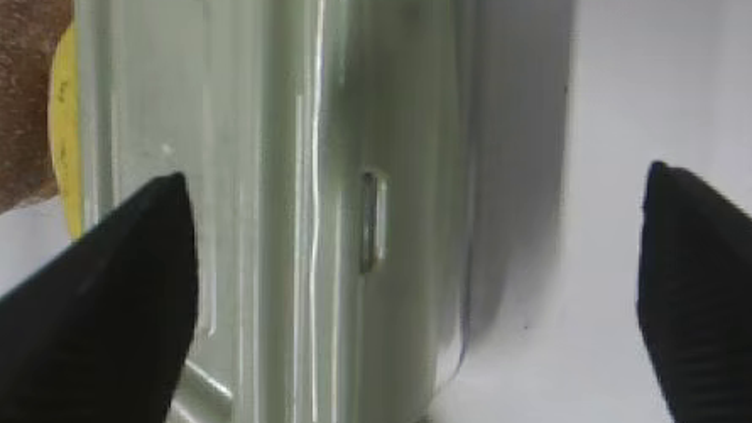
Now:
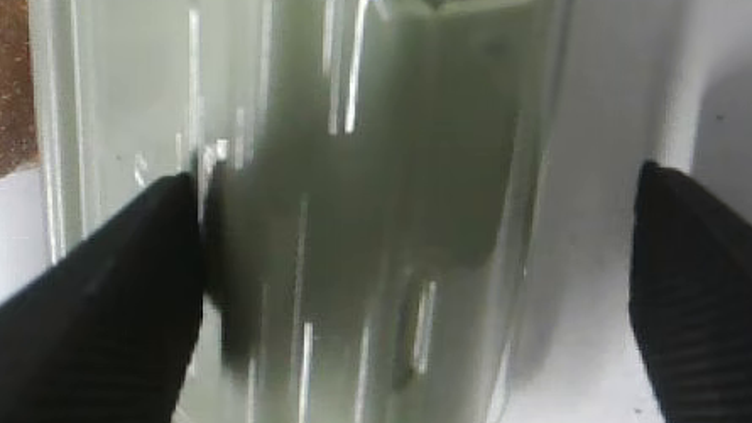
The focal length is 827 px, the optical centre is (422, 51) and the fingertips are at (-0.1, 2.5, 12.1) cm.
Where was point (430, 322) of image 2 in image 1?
[384, 218]
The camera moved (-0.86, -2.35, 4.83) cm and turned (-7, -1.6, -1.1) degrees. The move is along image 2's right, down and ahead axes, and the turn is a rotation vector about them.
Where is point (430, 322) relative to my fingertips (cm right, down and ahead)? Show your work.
In image 1: (384, 218)
Lens distortion: small
Without the rotation = (384, 218) rotated by (7, 1.6, 1.1) degrees = (405, 114)
Shift in y = 114 - 322 = -208 px
Pixels from centre = 114 - 51 = 63 px
Depth = (focal length * move down - pixels from centre * move ahead) / shift = (827 * (-2.35) - 63 * 4.83) / (-208) = (-1943.45 - 304.29) / (-208) = -2247.74 / (-208) = 10.8 cm
Right of the camera = (x - centre x) * depth / focal length = (430 - 422) * 10.8 / 827 = 0.1 cm
Down from the camera = (y - centre y) * depth / focal length = (322 - 51) * 10.8 / 827 = 3.5 cm
From the fingertips = (right, down, depth) - fingertips = (0.1, 3.5, 10.8) - (-0.1, 2.5, 12.1) = (0.2, 1.0, -1.3) cm
Between the fingers? yes
